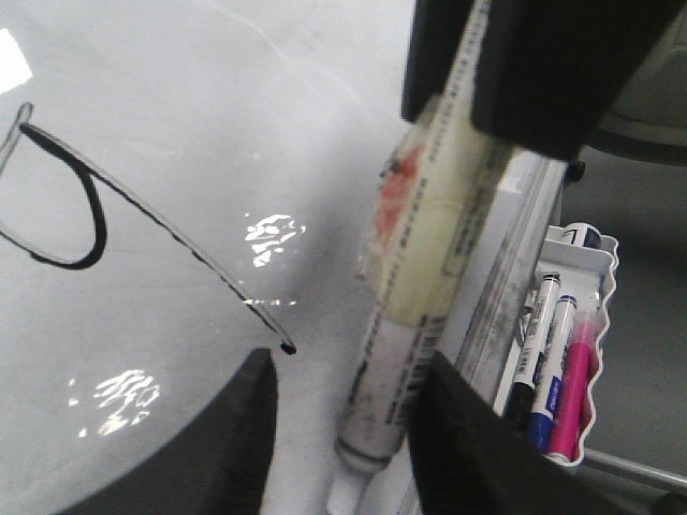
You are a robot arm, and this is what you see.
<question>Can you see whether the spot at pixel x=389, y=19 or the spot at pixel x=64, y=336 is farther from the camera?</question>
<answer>The spot at pixel x=389, y=19</answer>
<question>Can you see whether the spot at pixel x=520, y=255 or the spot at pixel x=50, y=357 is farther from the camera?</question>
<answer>The spot at pixel x=520, y=255</answer>
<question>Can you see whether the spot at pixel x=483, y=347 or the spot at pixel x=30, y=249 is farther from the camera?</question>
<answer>The spot at pixel x=483, y=347</answer>
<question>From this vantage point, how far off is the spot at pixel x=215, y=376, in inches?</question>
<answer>Around 6.0 inches</answer>
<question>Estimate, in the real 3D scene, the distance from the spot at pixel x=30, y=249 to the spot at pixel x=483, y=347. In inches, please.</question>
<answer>Around 6.6 inches</answer>
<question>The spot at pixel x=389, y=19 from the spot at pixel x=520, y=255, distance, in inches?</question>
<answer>Around 5.5 inches</answer>
